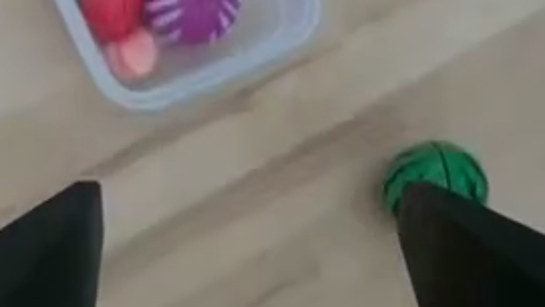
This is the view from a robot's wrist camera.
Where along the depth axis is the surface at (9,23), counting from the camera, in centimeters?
34.6

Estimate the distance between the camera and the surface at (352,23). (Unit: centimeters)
43.3

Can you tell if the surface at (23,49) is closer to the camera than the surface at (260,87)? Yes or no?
yes

